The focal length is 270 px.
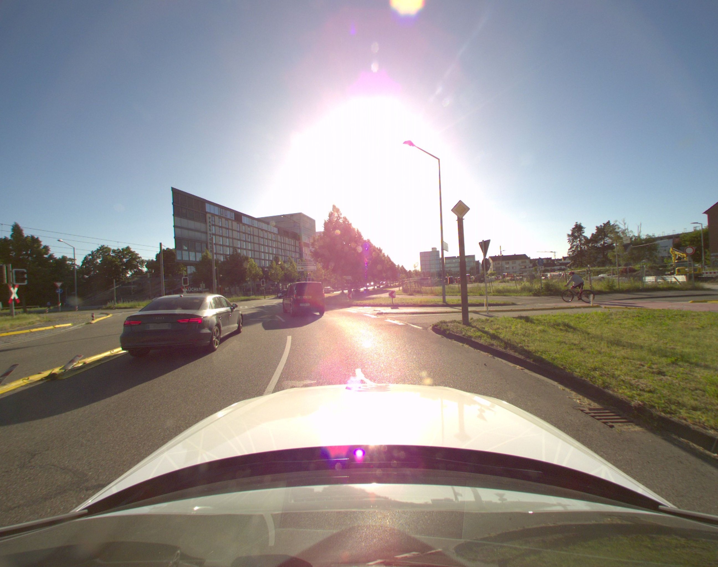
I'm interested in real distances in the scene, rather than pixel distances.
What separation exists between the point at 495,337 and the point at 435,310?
7948 mm

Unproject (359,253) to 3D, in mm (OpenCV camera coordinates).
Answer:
(-645, -4479, 42306)

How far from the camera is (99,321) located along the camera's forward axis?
14795mm

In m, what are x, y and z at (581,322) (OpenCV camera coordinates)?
(6.12, 1.11, 7.56)

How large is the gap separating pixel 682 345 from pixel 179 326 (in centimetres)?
956

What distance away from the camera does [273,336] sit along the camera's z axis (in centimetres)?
841

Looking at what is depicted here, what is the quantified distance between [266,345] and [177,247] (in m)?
79.0

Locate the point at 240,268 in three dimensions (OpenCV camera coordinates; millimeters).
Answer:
(-32247, -3445, 70243)

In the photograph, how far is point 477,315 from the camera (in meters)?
11.4

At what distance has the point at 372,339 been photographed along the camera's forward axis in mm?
7369

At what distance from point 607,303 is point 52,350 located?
2215 cm

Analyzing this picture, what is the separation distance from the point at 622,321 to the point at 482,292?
1779cm

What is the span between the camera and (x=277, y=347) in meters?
6.75

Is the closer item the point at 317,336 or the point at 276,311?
the point at 317,336

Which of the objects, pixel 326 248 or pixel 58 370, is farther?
pixel 326 248

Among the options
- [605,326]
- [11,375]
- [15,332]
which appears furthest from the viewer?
[15,332]

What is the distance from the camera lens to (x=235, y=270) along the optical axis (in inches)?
2715

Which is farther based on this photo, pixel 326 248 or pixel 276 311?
pixel 326 248

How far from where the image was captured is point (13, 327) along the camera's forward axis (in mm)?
11567

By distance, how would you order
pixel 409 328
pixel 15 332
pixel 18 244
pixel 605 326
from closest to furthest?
pixel 605 326 → pixel 409 328 → pixel 15 332 → pixel 18 244

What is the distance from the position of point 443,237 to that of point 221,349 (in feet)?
49.2

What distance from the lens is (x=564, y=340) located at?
5580 millimetres

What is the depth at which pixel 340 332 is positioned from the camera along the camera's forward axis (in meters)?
8.56
